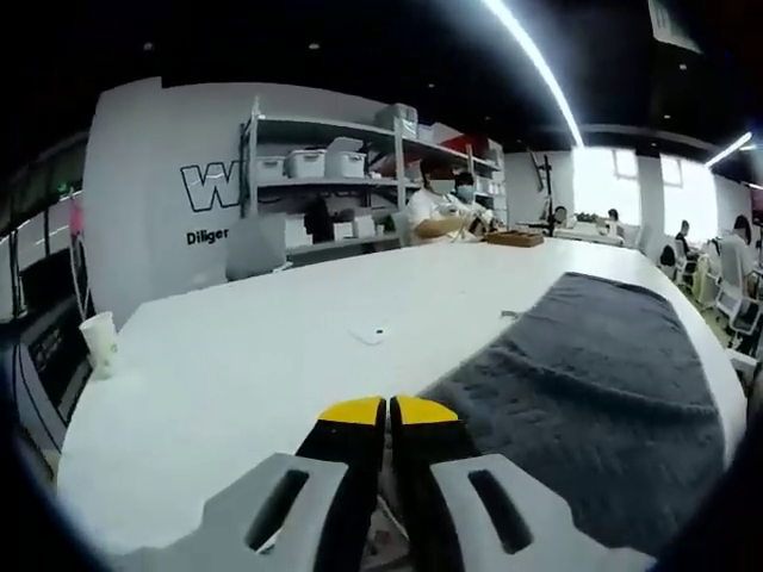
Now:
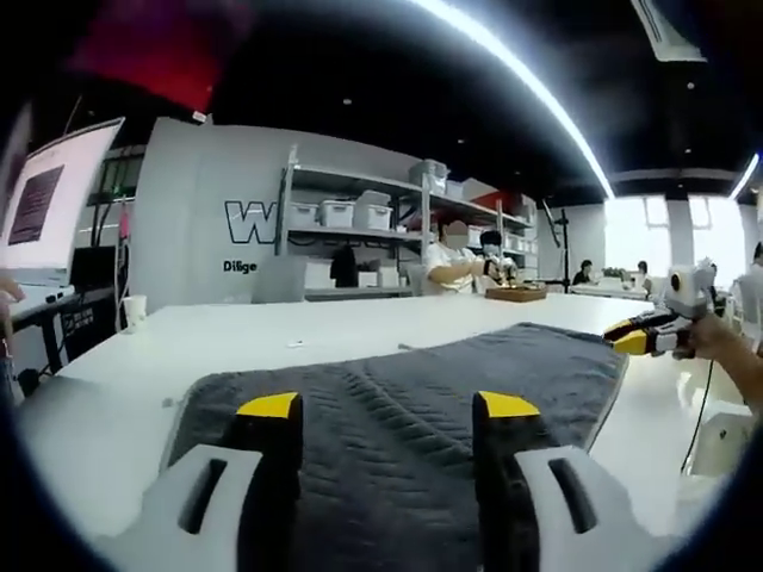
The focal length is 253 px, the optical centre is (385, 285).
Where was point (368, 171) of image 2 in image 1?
[338, 116]
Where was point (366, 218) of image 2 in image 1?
[340, 166]
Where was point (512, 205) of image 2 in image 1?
[481, 149]
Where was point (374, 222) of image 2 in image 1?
[349, 169]
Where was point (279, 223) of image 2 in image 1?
[244, 182]
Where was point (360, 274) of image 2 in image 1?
[335, 226]
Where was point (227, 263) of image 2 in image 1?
[190, 235]
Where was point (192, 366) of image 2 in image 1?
[258, 442]
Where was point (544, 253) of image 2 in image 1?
[514, 196]
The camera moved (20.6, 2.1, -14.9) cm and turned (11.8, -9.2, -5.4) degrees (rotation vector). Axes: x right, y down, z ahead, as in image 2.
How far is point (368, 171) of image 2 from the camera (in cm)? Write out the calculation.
Same point in image 1: (338, 116)
Lens distortion: too large to triangulate
Depth ≈ 303.7 cm
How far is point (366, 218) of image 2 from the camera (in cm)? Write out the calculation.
Same point in image 1: (340, 166)
Lens distortion: too large to triangulate
Depth ≈ 233.1 cm
